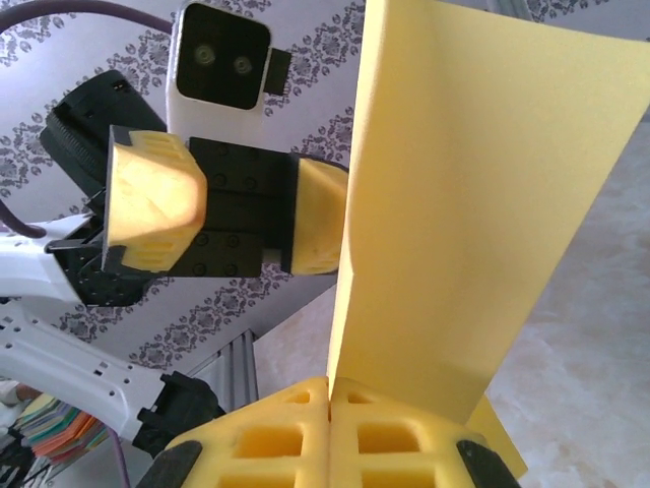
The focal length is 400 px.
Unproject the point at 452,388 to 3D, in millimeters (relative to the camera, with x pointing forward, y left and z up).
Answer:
(103, -33, -37)

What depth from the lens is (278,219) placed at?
215mm

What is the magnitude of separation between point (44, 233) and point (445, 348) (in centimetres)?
33.5

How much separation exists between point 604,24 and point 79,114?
0.714 m

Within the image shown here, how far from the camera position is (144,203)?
0.122 meters

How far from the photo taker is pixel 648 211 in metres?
0.450

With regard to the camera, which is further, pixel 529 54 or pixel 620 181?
pixel 620 181

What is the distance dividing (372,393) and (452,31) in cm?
6.9

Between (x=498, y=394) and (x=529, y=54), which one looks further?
(x=498, y=394)

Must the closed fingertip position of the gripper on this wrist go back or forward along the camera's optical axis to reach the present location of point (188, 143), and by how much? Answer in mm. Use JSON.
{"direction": "forward", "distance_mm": 96}

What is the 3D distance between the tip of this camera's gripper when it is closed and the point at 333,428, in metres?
0.026

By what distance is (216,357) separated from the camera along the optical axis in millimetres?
772

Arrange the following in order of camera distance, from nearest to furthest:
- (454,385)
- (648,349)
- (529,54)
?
(529,54) < (454,385) < (648,349)

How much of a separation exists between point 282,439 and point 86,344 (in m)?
0.438

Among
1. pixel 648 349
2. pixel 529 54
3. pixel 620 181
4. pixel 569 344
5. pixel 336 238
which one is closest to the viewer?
pixel 529 54

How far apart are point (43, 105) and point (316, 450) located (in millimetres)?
735

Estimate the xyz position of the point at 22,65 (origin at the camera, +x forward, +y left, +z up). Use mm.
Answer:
(584, 446, 270)

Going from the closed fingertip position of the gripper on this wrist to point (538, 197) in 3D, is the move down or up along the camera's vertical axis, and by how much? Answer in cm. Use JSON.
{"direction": "up", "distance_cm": 4.6}

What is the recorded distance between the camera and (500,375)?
39.6 centimetres

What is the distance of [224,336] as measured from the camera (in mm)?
783

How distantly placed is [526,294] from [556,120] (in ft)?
0.125

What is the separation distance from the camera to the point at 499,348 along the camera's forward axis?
0.097m

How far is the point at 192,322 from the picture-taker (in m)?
0.760

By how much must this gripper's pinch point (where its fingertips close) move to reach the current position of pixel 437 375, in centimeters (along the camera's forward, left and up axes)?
(0.8, -2.8, 0.3)

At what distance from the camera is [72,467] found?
0.761m

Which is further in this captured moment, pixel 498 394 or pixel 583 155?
pixel 498 394

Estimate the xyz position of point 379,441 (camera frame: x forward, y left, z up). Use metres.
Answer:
(0.072, -0.010, -0.035)
